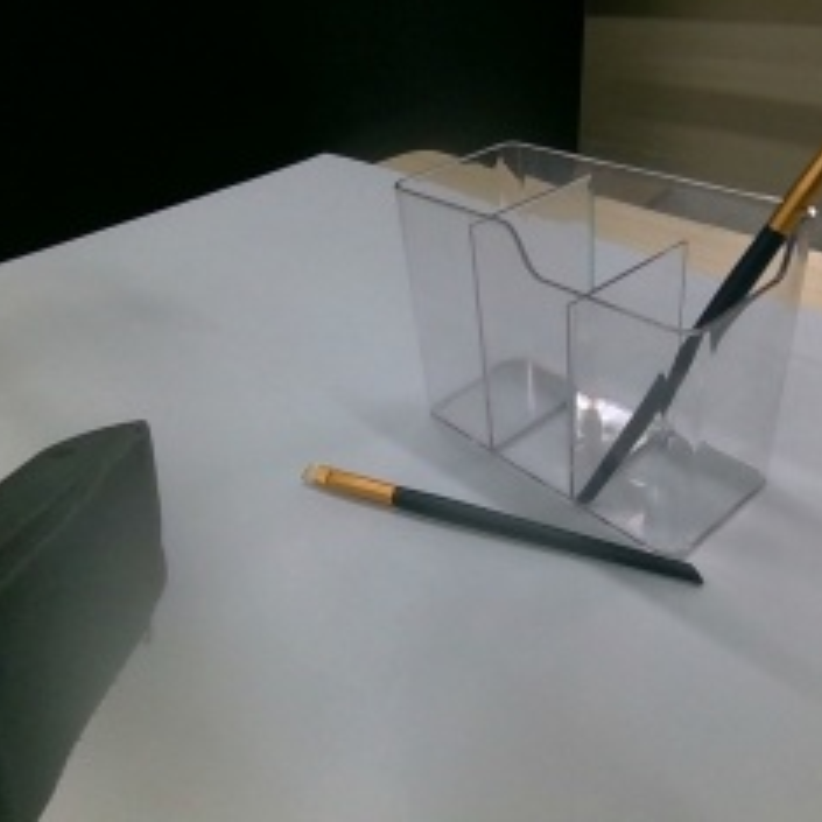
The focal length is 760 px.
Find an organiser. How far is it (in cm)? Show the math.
Location: (575, 250)
Edge pixels: (413, 307), (781, 389)
Span in pixels = √((781 − 413)² + (389 − 307)²) = 377 px
True span ≈ 13.2 cm
Depth = focal length × true span ÷ span in pixels = 760 × 13.2 ÷ 377 = 26.6 cm
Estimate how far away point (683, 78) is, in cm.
153.5
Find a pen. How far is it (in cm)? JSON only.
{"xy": [334, 480], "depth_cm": 28.7}
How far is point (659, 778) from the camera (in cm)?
18.7
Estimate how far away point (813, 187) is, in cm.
20.8
